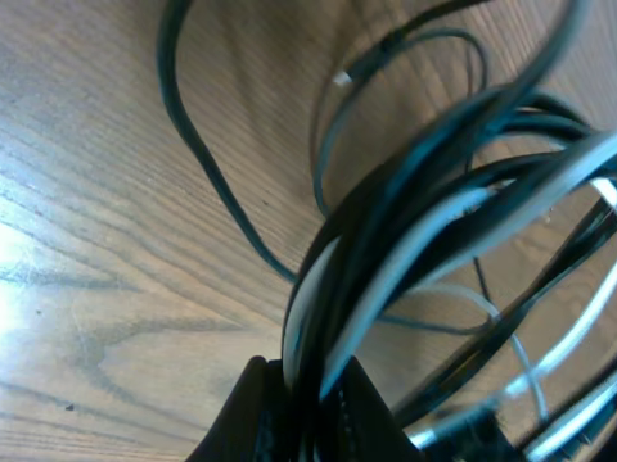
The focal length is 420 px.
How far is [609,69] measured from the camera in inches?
15.46

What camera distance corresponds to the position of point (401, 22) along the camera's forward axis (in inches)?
9.87

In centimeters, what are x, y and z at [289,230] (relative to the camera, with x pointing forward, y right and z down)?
(26.5, -1.2, 0.0)

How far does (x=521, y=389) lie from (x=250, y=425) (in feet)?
2.093

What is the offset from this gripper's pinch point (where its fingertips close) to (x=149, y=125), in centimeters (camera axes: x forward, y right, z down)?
(10.2, -7.4, -8.4)

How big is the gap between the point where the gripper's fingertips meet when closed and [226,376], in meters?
0.207

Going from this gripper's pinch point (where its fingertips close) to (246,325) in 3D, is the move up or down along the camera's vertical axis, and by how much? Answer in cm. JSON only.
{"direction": "down", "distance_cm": 2.8}

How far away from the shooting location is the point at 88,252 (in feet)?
0.669

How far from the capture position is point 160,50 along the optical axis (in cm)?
18.8

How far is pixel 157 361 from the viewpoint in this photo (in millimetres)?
249

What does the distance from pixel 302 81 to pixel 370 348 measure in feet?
0.760

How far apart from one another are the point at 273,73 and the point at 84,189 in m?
0.110

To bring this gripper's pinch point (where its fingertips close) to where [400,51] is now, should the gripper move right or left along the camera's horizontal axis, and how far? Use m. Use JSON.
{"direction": "right", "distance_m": 0.059}

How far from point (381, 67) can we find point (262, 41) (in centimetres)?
8.1

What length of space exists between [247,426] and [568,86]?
0.418 m

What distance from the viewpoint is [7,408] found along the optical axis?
0.212 metres

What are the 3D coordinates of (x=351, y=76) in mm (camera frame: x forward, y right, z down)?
(246, 25, -91)

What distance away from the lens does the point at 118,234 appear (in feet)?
0.685

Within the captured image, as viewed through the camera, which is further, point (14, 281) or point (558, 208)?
point (558, 208)

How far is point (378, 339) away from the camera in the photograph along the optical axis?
0.360 metres

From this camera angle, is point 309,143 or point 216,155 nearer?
point 216,155

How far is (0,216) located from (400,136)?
230 millimetres

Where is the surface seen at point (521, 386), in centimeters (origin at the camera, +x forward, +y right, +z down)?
(58.3, 29.8, 21.9)

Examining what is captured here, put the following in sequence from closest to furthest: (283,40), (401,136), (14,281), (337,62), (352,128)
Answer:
1. (14,281)
2. (283,40)
3. (337,62)
4. (352,128)
5. (401,136)

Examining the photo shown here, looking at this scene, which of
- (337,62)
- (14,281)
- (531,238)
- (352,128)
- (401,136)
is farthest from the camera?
(531,238)

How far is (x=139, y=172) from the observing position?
203mm

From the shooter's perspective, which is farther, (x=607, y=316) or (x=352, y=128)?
(x=607, y=316)
